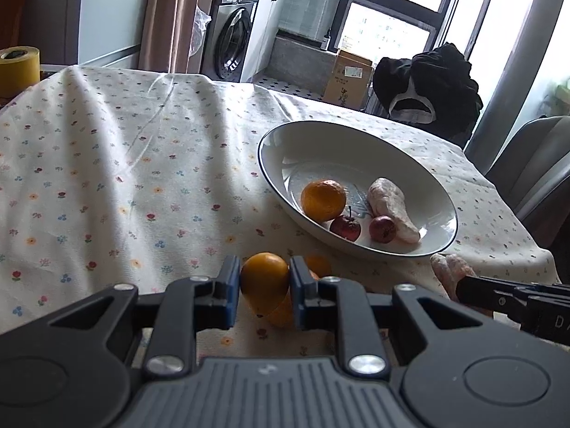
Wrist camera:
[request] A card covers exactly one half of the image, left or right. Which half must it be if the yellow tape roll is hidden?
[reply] Left
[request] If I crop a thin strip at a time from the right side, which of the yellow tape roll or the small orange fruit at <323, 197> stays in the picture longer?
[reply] The yellow tape roll
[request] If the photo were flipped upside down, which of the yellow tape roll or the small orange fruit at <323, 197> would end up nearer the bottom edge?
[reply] The yellow tape roll
